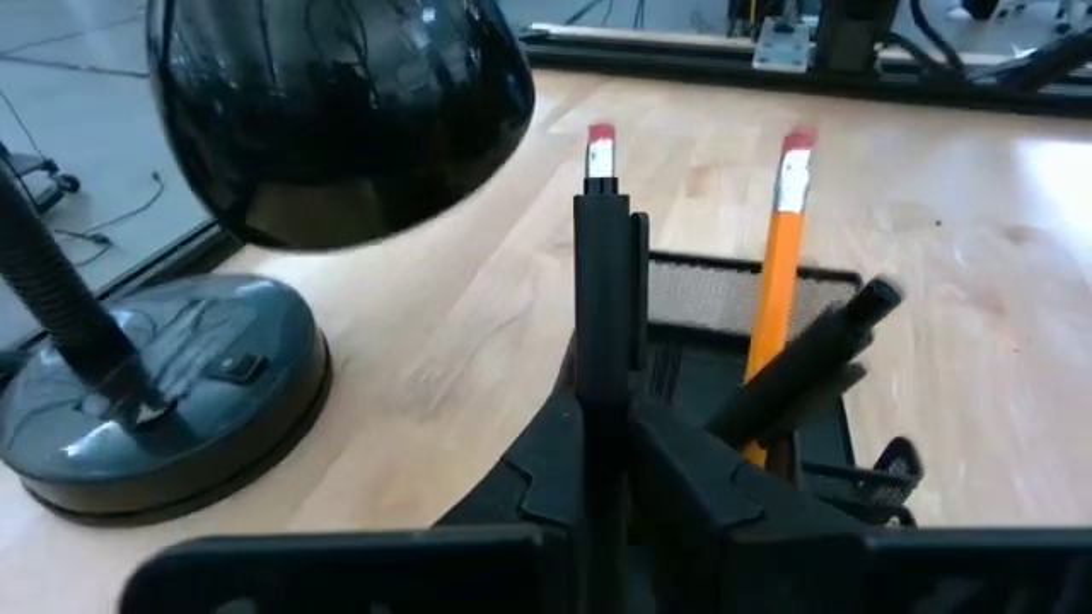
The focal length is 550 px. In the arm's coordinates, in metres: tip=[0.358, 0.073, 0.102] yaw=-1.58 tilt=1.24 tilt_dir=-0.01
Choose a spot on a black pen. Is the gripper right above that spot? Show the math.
Black pen: pixel (818, 362)
Spot straight below the gripper: (601, 408)
Error right in the picture ≈ 0.042 m
Error up in the picture ≈ 0.004 m
Picture right, in the arm's axes = (cos(yaw), sin(yaw)) = (cos(-1.58), sin(-1.58)) = (-0.009, -1.000)
Picture up, in the arm's axes = (-sin(yaw), cos(yaw)) = (1.000, -0.009)
Move = error right × picture right + error up × picture up = 0.042 × (-0.009, -1.000) + 0.004 × (1.000, -0.009) = (0.004, -0.042) m
Target = tip + move = (0.358, 0.073) + (0.004, -0.042) = (0.362, 0.031) m
Length of the move = √(0.004² + (-0.042)²) = 0.042 m
Lined up (within 0.02 m)? 0.042 ≥ 0.02, so no
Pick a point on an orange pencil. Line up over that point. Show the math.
Orange pencil: pixel (784, 256)
Spot straight below the gripper: (601, 408)
Error right in the picture ≈ 0.047 m
Error up in the picture ≈ 0.039 m
Picture right, in the arm's axes = (cos(yaw), sin(yaw)) = (cos(-1.58), sin(-1.58)) = (-0.009, -1.000)
Picture up, in the arm's axes = (-sin(yaw), cos(yaw)) = (1.000, -0.009)
Move = error right × picture right + error up × picture up = 0.047 × (-0.009, -1.000) + 0.039 × (1.000, -0.009) = (0.039, -0.047) m
Target = tip + move = (0.358, 0.073) + (0.039, -0.047) = (0.397, 0.026) m
Length of the move = √(0.039² + (-0.047)²) = 0.061 m
Lined up already (within 0.02 m)? 0.061 ≥ 0.02, so no
